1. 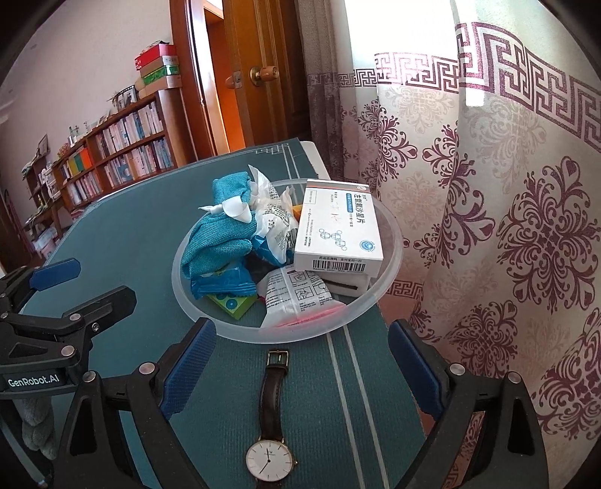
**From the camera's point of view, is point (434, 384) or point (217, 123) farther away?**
Point (217, 123) is further away.

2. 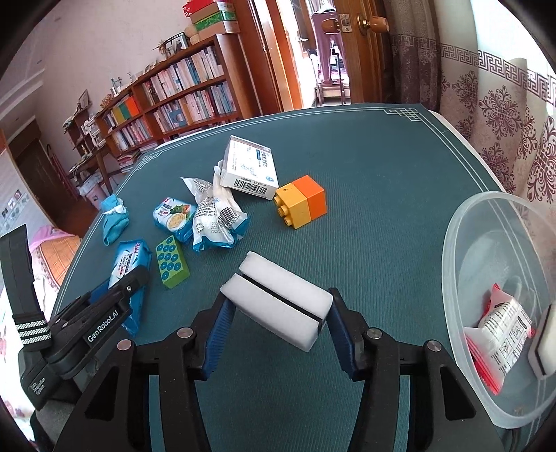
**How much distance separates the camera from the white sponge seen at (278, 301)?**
Close to 9.2 cm.

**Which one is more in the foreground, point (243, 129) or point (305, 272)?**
It looks like point (305, 272) is nearer.

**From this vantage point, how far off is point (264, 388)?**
About 12.5 cm.

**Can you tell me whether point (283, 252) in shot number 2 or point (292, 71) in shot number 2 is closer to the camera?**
It's point (283, 252) in shot number 2.

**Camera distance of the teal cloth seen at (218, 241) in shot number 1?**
Depth: 15.2 cm.

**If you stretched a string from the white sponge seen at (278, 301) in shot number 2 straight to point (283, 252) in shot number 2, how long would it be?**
10.7 cm or so.

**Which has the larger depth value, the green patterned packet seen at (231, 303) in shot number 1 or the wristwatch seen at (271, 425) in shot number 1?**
The green patterned packet.

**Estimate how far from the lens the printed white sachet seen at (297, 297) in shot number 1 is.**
Roughly 16.4 cm.

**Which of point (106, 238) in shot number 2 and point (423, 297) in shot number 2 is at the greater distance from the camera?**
Point (106, 238) in shot number 2, I'd say.

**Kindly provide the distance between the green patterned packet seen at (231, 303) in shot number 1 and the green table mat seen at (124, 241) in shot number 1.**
Around 30.3 cm.

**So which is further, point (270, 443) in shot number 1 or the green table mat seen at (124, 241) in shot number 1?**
That would be the green table mat seen at (124, 241) in shot number 1.

